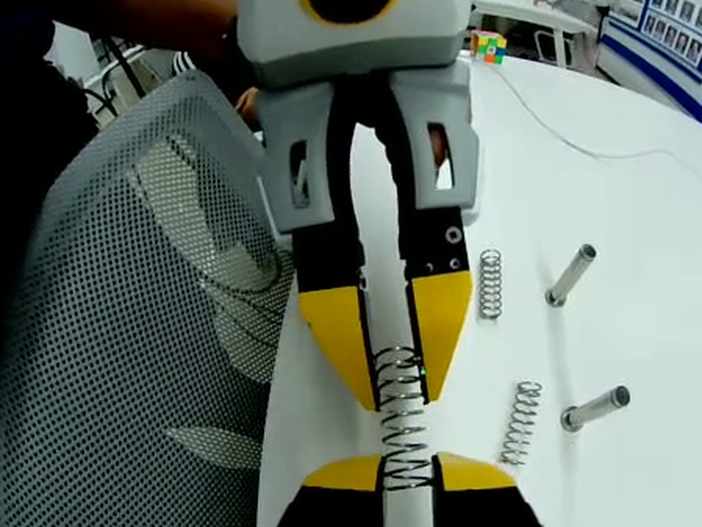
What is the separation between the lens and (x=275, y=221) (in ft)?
0.381

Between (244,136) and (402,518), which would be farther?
(244,136)

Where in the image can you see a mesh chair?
(138,383)

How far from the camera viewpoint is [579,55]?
160.8cm

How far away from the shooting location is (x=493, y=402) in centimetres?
17.0

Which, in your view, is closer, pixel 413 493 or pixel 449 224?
pixel 449 224

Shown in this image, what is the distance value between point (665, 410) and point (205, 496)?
326mm

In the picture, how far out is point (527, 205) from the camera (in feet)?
0.871

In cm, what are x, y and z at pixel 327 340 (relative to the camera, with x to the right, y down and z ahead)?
(-0.8, 2.6, 11.0)

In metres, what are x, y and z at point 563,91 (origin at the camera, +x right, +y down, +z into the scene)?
(0.352, -0.321, 0.437)

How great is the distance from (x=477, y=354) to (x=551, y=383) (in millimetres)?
53

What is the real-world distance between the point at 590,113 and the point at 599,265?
1.130 feet

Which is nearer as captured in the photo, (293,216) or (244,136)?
(293,216)

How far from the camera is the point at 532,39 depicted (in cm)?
162.1

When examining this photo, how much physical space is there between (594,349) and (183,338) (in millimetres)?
277

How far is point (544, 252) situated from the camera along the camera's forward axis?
0.760ft

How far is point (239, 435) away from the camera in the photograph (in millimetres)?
200

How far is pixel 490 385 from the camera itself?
0.177 metres
